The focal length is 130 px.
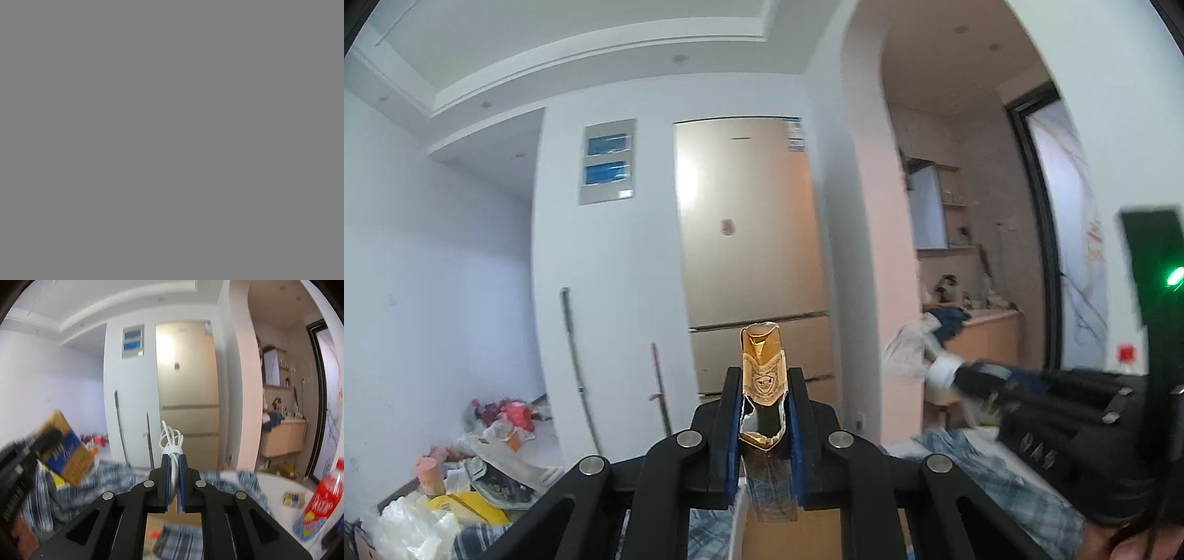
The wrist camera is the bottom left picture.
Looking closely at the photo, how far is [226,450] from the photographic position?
1.634 metres

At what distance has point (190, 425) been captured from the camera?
3.683 ft

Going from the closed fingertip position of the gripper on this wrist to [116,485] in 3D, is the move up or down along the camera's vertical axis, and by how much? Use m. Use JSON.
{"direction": "down", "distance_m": 0.193}

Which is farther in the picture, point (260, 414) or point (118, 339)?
point (118, 339)

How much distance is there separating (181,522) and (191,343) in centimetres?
119.1

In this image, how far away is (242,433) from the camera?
45.29 inches

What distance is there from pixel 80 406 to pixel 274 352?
389.3 cm

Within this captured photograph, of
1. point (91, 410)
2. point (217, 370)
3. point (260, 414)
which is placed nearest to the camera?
point (217, 370)

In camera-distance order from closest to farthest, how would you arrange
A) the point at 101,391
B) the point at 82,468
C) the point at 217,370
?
the point at 82,468 → the point at 217,370 → the point at 101,391

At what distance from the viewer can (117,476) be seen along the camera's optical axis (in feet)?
1.567

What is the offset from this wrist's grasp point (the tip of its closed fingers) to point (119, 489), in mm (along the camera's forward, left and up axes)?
(274, 187, -198)

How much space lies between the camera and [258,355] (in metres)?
0.966

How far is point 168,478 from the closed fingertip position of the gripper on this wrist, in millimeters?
39

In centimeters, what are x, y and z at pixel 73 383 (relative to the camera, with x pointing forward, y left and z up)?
(225.2, 218.7, 90.3)

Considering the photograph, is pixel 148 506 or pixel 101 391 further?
pixel 101 391

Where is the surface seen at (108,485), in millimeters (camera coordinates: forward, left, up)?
(407, 231, -223)

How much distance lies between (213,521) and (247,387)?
1.283 metres

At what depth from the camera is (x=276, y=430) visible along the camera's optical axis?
1.056m

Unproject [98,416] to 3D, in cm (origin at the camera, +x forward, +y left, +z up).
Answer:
(316.7, 194.8, 20.3)

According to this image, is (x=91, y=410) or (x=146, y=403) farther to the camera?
(x=91, y=410)

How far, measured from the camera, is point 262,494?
290mm

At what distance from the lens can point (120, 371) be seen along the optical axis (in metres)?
1.602

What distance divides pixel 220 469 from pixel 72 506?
1.501 metres

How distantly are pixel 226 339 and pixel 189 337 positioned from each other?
633 mm

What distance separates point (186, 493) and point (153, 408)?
5.292 ft

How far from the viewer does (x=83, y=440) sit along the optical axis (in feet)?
8.007

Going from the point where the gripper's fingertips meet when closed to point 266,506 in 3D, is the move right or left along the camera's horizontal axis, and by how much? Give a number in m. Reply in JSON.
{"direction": "right", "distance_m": 0.269}
